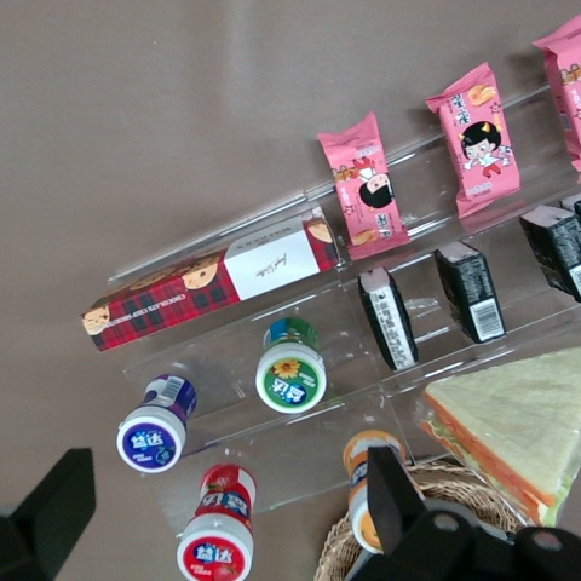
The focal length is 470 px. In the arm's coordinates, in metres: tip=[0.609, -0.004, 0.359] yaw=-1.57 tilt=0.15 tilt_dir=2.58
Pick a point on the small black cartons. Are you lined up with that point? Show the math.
Small black cartons: at (471, 291)
Where the gripper would land: (278, 277)
Gap right in the image: about 0.152 m
Gap up in the image: about -0.005 m
Image right, in the arm's axes = (cos(yaw), sin(yaw)) = (cos(-1.57), sin(-1.57)) = (0.001, -1.000)
Image up, in the arm's axes = (-sin(yaw), cos(yaw)) = (1.000, 0.001)
Move = gap right * image right + gap up * image up = 0.152 * (0.001, -1.000) + (-0.005) * (1.000, 0.001) = (-0.005, -0.152) m
New position = tip + move = (0.609, -0.004) + (-0.005, -0.152) = (0.604, -0.156) m
Distance to move = sqrt((-0.005)^2 + (-0.152)^2) = 0.152 m
Lined up (within 0.02 m)? 0.152 >= 0.02, so no
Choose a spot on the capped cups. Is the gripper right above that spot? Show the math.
Capped cups: at (289, 370)
Where the gripper would land: (278, 277)
Gap right in the image: about 0.011 m
Gap up in the image: about -0.061 m
Image right, in the arm's axes = (cos(yaw), sin(yaw)) = (cos(-1.57), sin(-1.57)) = (0.001, -1.000)
Image up, in the arm's axes = (-sin(yaw), cos(yaw)) = (1.000, 0.001)
Move = gap right * image right + gap up * image up = 0.011 * (0.001, -1.000) + (-0.061) * (1.000, 0.001) = (-0.061, -0.011) m
New position = tip + move = (0.609, -0.004) + (-0.061, -0.011) = (0.548, -0.015) m
Distance to move = sqrt((-0.061)^2 + (-0.011)^2) = 0.062 m
Lined up (within 0.02 m)? 0.062 >= 0.02, so no
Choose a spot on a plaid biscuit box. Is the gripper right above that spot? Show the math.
Plaid biscuit box: at (210, 291)
Where the gripper would land: (278, 277)
Gap right in the image: about -0.060 m
Gap up in the image: about -0.012 m
Image right, in the arm's axes = (cos(yaw), sin(yaw)) = (cos(-1.57), sin(-1.57)) = (0.001, -1.000)
Image up, in the arm's axes = (-sin(yaw), cos(yaw)) = (1.000, 0.001)
Move = gap right * image right + gap up * image up = -0.060 * (0.001, -1.000) + (-0.012) * (1.000, 0.001) = (-0.012, 0.060) m
New position = tip + move = (0.609, -0.004) + (-0.012, 0.060) = (0.597, 0.056) m
Distance to move = sqrt((-0.012)^2 + 0.060^2) = 0.061 m
Lined up (within 0.02 m)? 0.061 >= 0.02, so no
